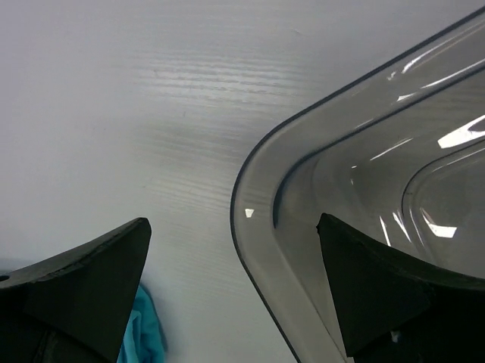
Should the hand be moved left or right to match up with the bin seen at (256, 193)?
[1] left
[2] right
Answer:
[2] right
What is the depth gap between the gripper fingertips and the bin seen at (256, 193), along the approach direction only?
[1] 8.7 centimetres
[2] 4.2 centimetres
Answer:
[2] 4.2 centimetres
